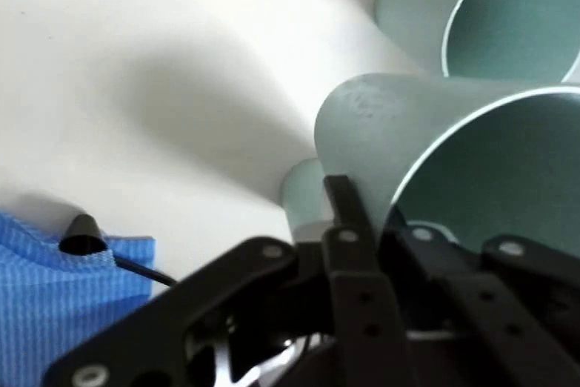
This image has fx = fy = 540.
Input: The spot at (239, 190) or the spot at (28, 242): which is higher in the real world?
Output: The spot at (28, 242)
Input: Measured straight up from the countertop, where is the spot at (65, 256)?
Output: Around 1.1 inches
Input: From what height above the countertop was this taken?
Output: Around 15.1 inches
